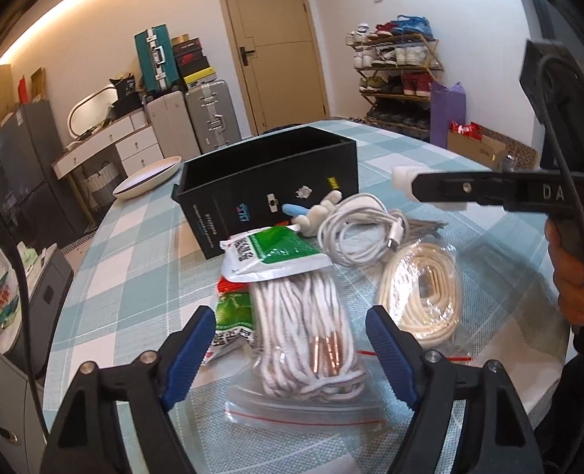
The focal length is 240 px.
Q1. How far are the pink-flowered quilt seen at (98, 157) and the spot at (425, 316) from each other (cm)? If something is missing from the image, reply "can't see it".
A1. can't see it

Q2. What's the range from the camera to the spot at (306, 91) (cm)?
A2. 224.5

